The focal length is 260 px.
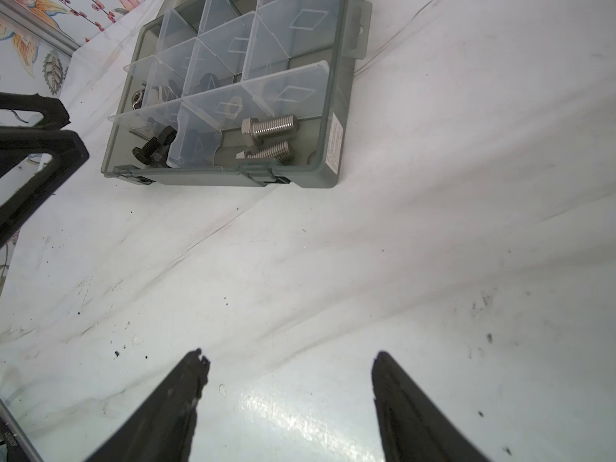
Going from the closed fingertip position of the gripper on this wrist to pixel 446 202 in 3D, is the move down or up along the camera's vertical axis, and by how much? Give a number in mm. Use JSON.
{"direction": "up", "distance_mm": 64}

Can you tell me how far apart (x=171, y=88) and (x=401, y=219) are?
29.3 cm

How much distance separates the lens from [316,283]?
20.3 centimetres

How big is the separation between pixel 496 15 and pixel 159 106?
0.284m

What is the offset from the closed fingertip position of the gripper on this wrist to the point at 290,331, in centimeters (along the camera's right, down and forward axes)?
(-0.5, 2.7, 10.9)

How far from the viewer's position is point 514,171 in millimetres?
162

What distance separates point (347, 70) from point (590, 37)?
0.445 feet

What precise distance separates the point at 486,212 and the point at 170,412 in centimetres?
18.1

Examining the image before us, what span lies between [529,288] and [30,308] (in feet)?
2.244

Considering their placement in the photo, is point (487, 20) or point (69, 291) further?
point (69, 291)

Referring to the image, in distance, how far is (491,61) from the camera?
0.579 ft

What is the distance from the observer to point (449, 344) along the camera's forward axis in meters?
0.162

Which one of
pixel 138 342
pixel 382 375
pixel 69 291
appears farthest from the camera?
pixel 69 291

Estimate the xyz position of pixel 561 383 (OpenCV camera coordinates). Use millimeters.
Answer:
(121, 69, 141)

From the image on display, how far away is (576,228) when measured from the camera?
14.7 cm

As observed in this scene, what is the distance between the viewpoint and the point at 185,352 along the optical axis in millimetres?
248

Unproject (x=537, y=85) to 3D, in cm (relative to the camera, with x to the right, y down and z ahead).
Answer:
(13.6, -8.2, 16.4)

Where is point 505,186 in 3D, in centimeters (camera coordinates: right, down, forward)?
(11.5, -2.5, 16.3)

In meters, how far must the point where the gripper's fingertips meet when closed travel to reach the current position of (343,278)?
0.105

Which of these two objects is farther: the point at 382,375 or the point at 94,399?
the point at 94,399

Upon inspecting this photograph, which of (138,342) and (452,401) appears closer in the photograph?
(452,401)

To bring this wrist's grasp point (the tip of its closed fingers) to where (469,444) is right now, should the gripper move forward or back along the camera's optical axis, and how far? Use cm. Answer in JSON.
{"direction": "back", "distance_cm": 3.3}

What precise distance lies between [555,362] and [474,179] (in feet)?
0.315

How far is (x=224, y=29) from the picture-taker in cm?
22.2

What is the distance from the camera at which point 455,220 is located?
171mm

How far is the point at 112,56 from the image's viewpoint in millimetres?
463

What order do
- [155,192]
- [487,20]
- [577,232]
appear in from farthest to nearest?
[155,192]
[487,20]
[577,232]
